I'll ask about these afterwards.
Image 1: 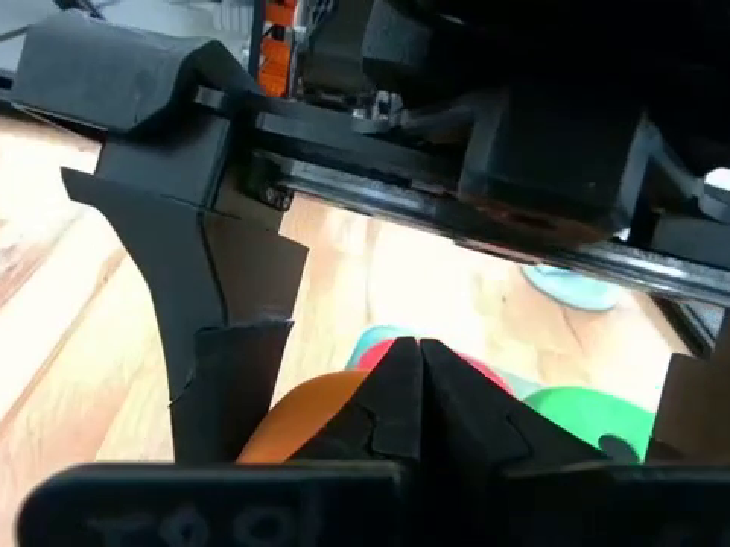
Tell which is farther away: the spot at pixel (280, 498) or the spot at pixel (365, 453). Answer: the spot at pixel (365, 453)
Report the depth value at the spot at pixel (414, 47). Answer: 7.6 centimetres
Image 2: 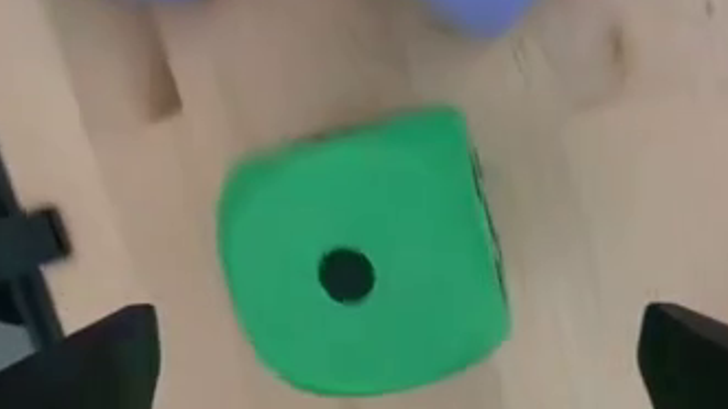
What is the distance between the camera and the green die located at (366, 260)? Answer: 20.6 centimetres
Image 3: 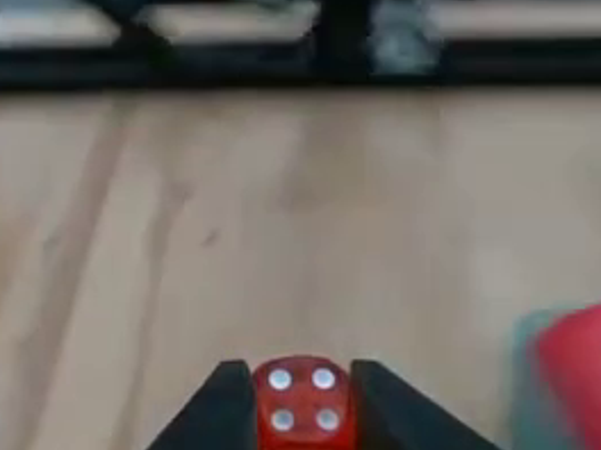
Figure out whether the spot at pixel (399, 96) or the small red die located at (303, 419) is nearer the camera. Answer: the small red die located at (303, 419)
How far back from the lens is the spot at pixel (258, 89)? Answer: 61.8 centimetres
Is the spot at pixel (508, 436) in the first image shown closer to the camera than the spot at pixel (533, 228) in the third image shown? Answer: yes
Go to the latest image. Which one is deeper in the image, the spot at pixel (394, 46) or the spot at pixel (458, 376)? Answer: the spot at pixel (394, 46)
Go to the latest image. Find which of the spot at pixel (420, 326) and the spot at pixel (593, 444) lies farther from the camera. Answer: the spot at pixel (420, 326)
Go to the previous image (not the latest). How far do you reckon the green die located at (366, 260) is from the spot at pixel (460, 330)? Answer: 3.4 centimetres
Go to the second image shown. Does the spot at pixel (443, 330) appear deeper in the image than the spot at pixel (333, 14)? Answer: no
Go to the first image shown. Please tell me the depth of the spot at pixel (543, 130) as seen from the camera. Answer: 7.2 centimetres
